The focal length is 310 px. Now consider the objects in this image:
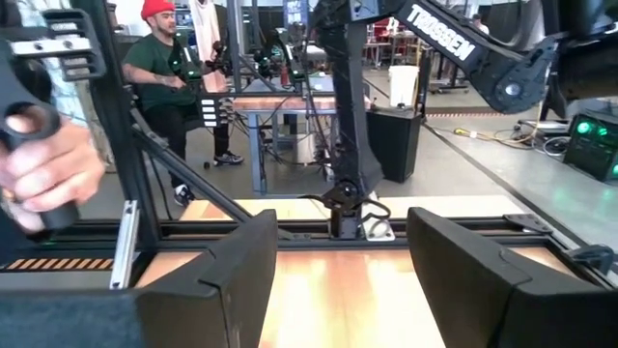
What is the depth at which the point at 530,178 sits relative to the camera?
278.3 cm

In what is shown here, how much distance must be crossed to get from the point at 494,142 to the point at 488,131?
0.305 metres

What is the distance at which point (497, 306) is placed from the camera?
0.063 meters

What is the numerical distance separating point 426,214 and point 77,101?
3229 millimetres

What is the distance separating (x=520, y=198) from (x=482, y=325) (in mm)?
2897

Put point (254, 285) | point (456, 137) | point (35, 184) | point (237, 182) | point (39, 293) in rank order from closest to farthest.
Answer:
point (39, 293) < point (254, 285) < point (35, 184) < point (237, 182) < point (456, 137)

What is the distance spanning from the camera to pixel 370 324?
0.434 m

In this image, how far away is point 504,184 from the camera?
268.3 cm

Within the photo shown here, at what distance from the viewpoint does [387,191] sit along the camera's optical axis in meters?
2.570

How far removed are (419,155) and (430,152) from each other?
0.503ft

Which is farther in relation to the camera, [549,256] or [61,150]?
[549,256]

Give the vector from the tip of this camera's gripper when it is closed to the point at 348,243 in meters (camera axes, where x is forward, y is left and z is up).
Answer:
(0.468, -0.066, -0.112)

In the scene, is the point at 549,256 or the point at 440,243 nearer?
the point at 440,243

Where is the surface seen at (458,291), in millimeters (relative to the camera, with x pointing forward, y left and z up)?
(76, -37, -29)

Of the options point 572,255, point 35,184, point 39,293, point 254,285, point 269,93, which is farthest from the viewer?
point 269,93

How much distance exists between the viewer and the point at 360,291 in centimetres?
49.0

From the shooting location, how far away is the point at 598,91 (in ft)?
1.016

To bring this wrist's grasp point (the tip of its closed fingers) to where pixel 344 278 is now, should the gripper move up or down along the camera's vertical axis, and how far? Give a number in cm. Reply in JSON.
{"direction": "down", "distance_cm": 15.7}

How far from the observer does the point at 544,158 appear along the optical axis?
3201 mm

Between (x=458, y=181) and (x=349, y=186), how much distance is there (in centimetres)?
254.5

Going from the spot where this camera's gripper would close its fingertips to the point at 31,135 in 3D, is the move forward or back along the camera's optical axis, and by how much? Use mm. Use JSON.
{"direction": "forward", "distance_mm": 101}

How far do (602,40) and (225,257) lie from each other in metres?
0.412

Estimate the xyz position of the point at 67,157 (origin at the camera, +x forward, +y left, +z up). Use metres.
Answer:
(0.242, 0.185, 0.012)

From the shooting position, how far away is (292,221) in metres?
0.638

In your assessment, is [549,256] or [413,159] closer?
[549,256]

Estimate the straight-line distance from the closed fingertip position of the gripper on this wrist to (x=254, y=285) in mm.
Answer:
39

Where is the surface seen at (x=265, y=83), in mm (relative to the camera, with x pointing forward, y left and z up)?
(2114, 279, 593)
